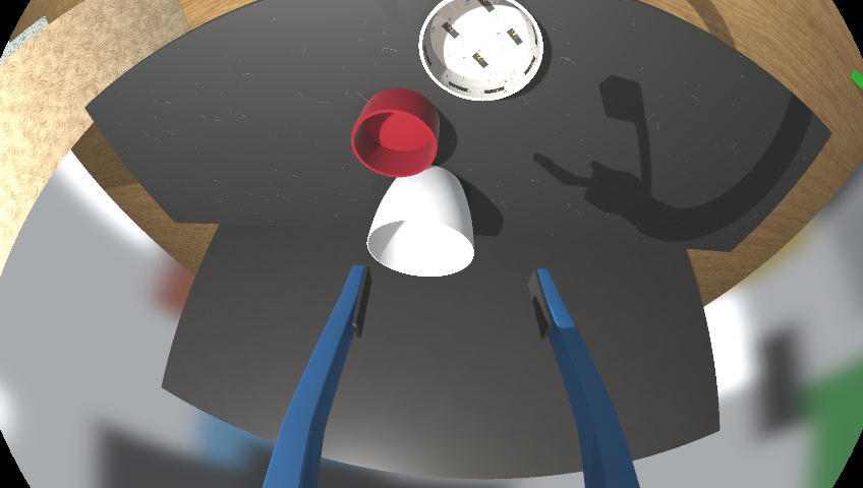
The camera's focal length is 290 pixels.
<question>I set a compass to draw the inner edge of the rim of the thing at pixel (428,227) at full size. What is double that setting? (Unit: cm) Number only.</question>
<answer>17.5</answer>
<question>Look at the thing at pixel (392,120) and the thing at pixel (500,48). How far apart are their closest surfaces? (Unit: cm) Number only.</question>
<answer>5.0</answer>
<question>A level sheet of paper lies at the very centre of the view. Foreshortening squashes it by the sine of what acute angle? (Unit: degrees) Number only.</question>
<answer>33</answer>
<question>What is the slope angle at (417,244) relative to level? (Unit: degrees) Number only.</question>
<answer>81</answer>
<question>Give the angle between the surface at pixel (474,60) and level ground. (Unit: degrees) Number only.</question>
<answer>0</answer>
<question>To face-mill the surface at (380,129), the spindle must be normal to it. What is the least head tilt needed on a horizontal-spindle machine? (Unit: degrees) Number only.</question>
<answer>90</answer>
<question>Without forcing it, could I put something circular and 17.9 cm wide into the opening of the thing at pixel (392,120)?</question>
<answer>nope</answer>
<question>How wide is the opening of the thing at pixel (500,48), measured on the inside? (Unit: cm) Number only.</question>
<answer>13.2</answer>
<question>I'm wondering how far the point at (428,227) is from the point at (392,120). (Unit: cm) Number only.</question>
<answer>24.4</answer>
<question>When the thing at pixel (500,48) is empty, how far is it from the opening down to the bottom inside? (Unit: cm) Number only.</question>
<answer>5.1</answer>
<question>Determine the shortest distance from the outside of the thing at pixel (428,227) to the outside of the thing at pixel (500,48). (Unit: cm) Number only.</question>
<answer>15.6</answer>
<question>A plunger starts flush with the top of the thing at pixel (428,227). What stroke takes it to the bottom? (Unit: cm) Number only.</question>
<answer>13.6</answer>
